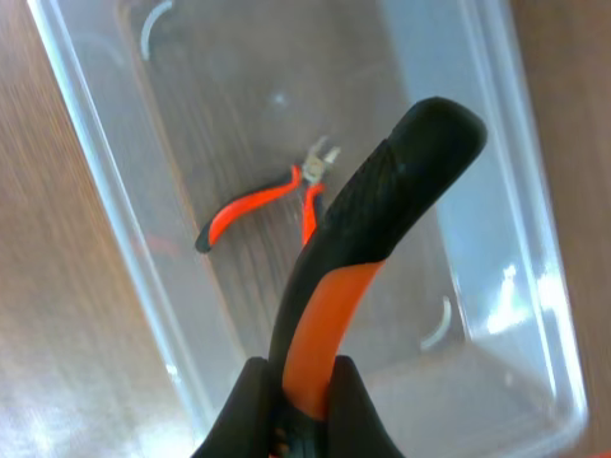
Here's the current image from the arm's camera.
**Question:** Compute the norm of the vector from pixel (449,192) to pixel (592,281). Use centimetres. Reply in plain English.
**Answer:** Straight line: 13.2 cm.

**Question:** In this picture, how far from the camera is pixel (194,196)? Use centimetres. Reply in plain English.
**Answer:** Around 27.5 cm.

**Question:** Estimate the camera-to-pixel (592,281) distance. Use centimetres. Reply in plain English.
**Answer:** 31.5 cm or so.

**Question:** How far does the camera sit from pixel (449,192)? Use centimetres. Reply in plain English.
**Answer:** Pixel (449,192) sits about 29.5 cm away.

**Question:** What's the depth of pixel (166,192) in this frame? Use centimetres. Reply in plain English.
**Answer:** That's 27.2 cm.

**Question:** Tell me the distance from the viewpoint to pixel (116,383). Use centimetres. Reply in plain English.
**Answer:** Estimated at 28.5 cm.

